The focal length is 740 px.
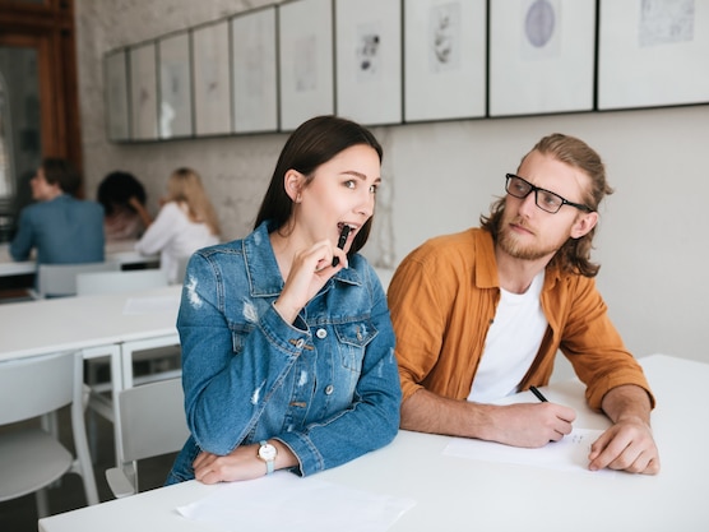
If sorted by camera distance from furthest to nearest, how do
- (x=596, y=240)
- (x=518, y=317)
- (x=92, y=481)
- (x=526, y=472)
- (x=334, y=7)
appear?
(x=334, y=7) → (x=596, y=240) → (x=92, y=481) → (x=518, y=317) → (x=526, y=472)

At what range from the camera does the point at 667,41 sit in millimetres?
2383

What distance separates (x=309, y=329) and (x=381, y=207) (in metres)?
2.40

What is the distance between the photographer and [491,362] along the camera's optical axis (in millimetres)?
1828

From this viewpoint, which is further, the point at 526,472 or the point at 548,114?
the point at 548,114

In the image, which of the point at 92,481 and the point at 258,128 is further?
the point at 258,128

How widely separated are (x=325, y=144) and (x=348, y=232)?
0.17m

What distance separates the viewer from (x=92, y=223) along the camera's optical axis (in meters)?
4.35

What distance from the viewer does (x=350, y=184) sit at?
132 cm

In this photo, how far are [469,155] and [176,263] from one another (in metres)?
2.21

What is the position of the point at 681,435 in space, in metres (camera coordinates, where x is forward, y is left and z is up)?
(1.45, -0.65, -0.33)

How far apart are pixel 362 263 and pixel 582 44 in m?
1.63

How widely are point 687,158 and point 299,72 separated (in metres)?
2.27

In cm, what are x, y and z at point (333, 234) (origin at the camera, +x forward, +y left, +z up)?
(131, 4, 6)

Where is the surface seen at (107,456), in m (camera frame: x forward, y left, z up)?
(3.09, 1.04, -0.80)

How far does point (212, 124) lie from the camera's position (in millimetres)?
4833

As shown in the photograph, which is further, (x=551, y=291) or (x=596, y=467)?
(x=551, y=291)

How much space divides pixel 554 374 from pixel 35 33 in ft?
17.6

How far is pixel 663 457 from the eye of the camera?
133 cm

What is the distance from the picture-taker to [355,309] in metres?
1.39

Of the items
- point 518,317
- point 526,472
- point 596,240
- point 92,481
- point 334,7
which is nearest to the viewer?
point 526,472

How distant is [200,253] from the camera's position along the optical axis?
1323 mm

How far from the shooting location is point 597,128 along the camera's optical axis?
268cm
